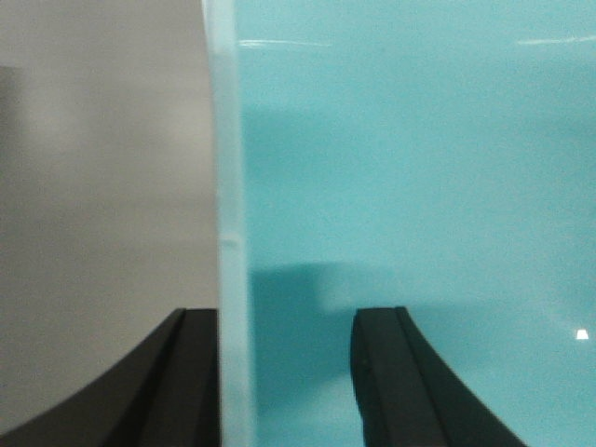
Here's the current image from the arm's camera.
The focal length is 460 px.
(1) Is the spot at pixel column 425, row 358 nearer the camera than the held bin @ column 419, row 140, or is it the reverse?
Solution: The spot at pixel column 425, row 358
(2) What's the depth of the spot at pixel column 295, row 98 in this frame? In millimeters, please.
Solution: Around 168 mm
(3) Tell me how far into the scene the spot at pixel column 386, row 59 sits, measured from the camera. In millimeters, please.
Solution: Around 168 mm
(4) The spot at pixel column 391, row 412 — depth? In millimeters, please.
Solution: Around 74 mm
(5) Do you think the spot at pixel column 173, row 345 or the spot at pixel column 313, row 201 is closer to the camera?
Solution: The spot at pixel column 173, row 345
(6) Along the viewing direction, how far away is the spot at pixel column 326, row 281? In millimeters, please.
Solution: Around 156 mm
(7) What distance separates the held bin @ column 419, row 140 from the spot at pixel column 386, row 59? In millimeters, please.
Solution: Around 32 mm
